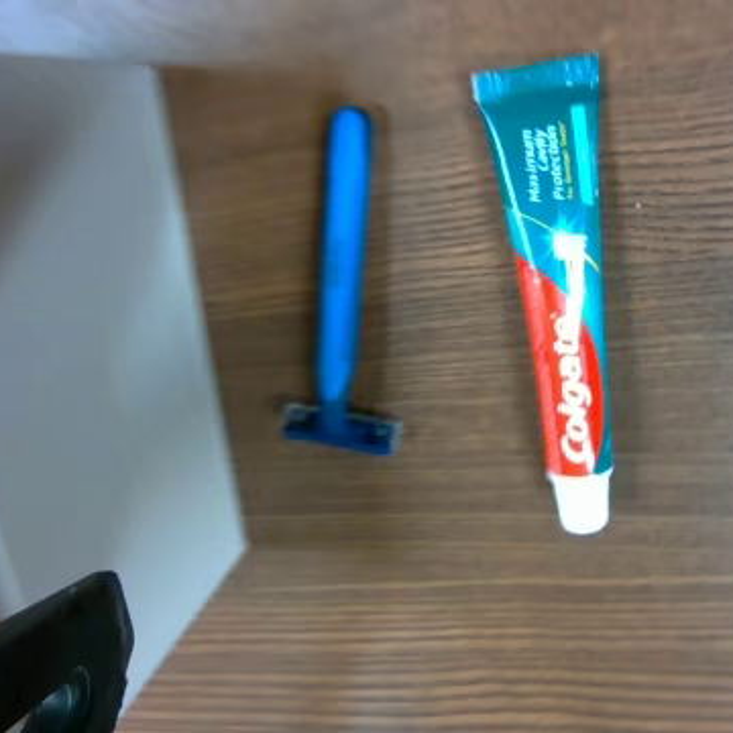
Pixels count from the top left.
(1) If the slim blue handle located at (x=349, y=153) tows the toothpaste tube behind it, which way is the pair heading in the image, right or left?
Solution: Left.
(2) Tap the slim blue handle on its right side, camera view. Does the slim blue handle end up farther or closer, relative to the toothpaste tube?
Solution: Farther.
